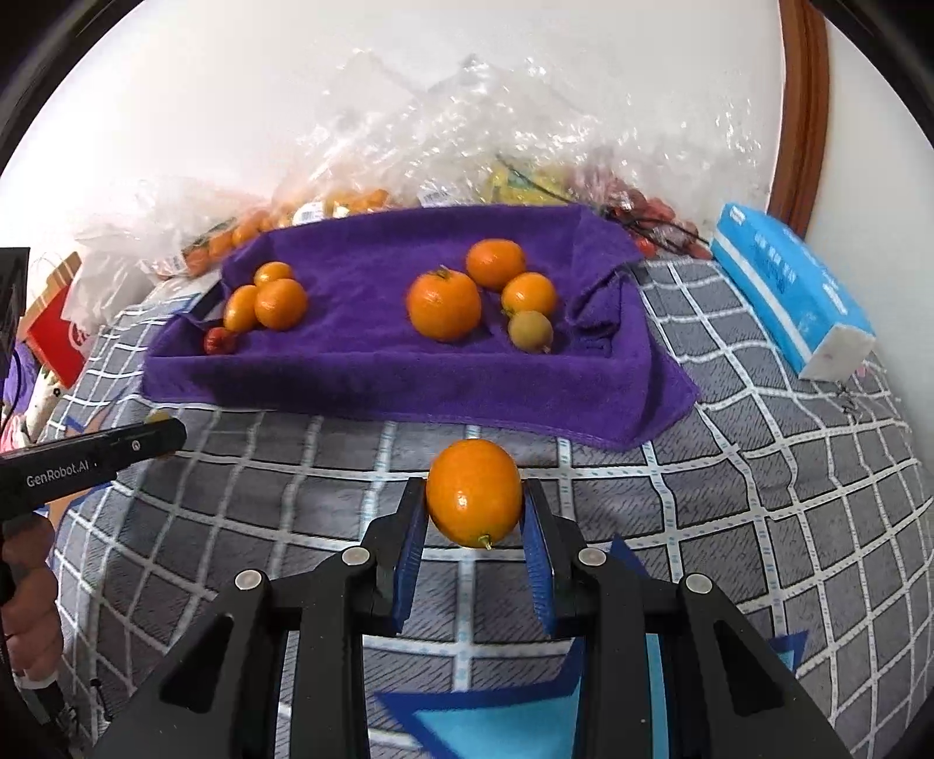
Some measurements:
front-most of the blue tissue pack, the purple towel at (x=607, y=388): The purple towel.
the orange at (x=474, y=486) depth (from camera): 0.105 meters.
estimated width of the orange at (x=474, y=486): 0.030 meters.
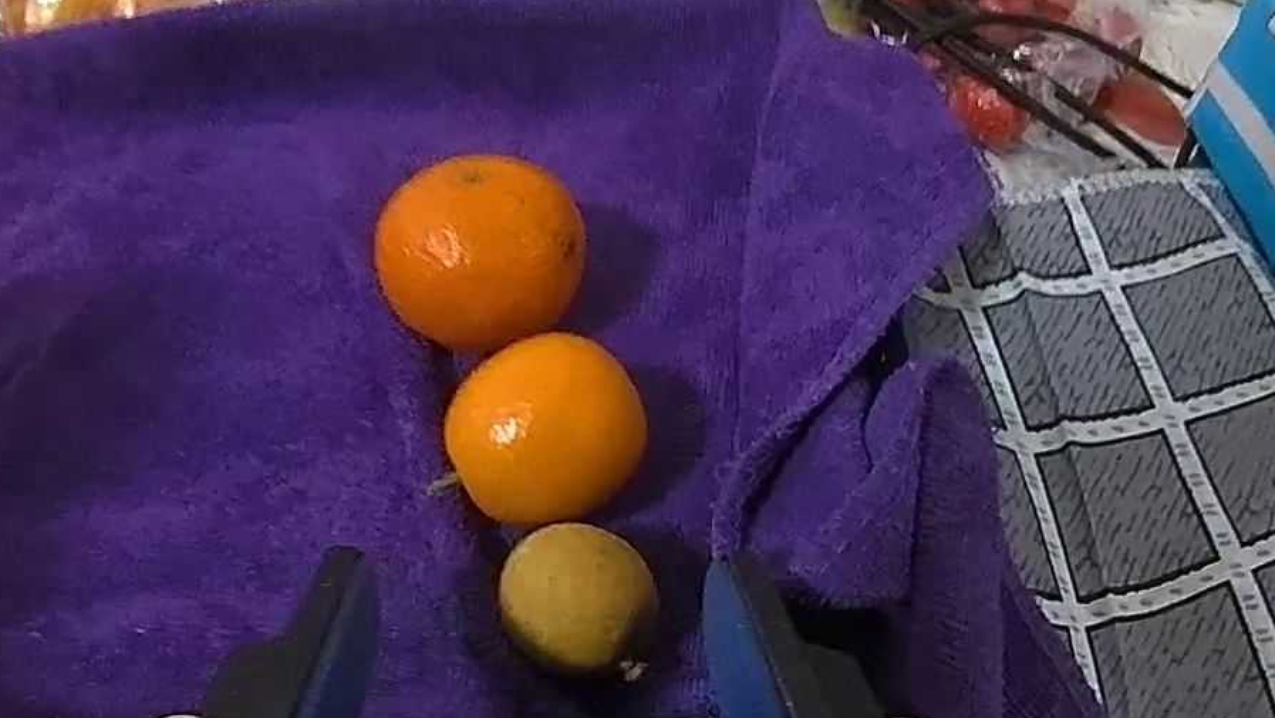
front-most of the purple towel at (x=134, y=378), the yellow-green fruit at (x=576, y=585): The yellow-green fruit.
estimated width of the yellow-green fruit at (x=576, y=585): 0.024 meters.
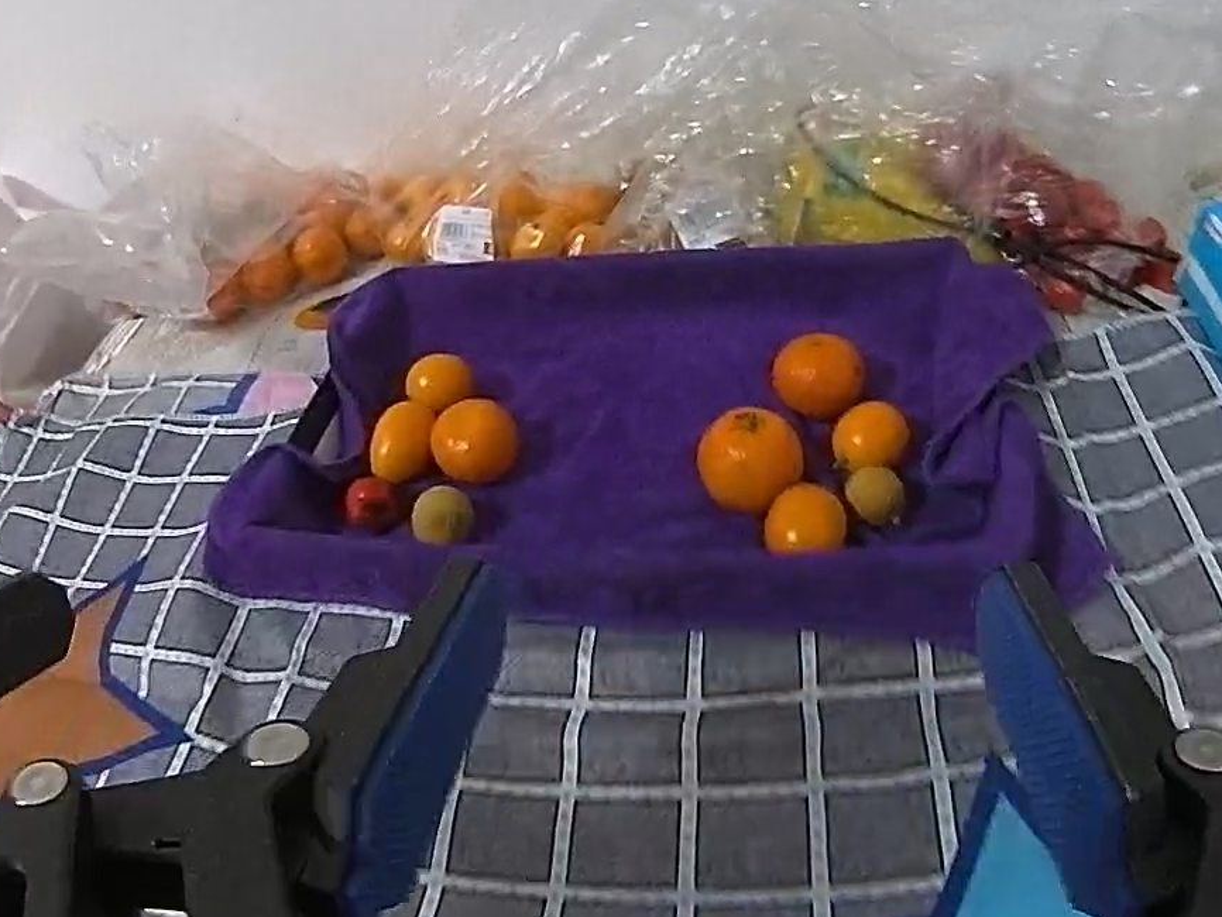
front-most of the purple towel-lined tray, the orange at (x=752, y=457): The orange.
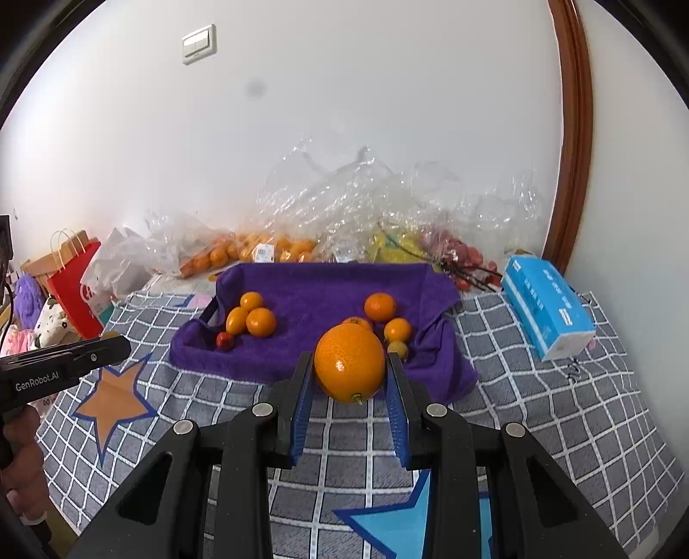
front-most of the blue tissue pack, the small red fruit at (x=223, y=340): The blue tissue pack.
